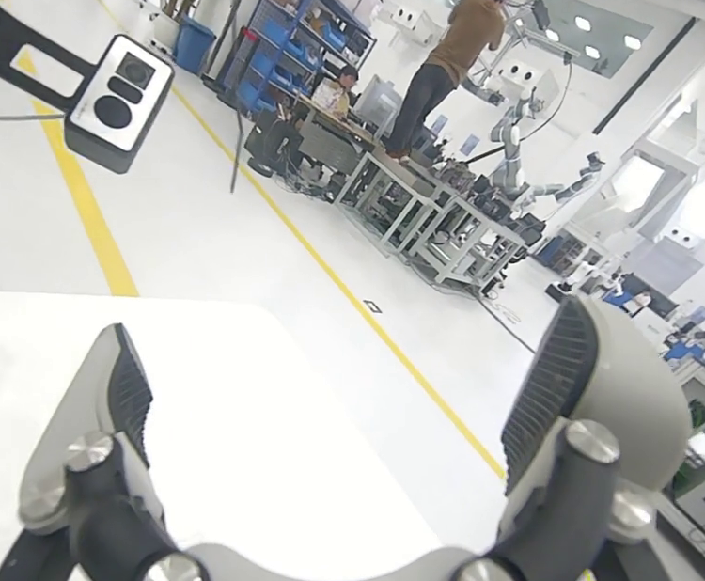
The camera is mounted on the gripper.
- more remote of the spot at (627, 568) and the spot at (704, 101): the spot at (704, 101)
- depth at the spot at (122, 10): 4.69 m
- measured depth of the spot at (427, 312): 3.38 m
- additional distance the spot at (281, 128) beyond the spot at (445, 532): 2.19 m
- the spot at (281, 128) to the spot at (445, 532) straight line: 3.34 m
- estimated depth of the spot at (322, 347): 2.05 m
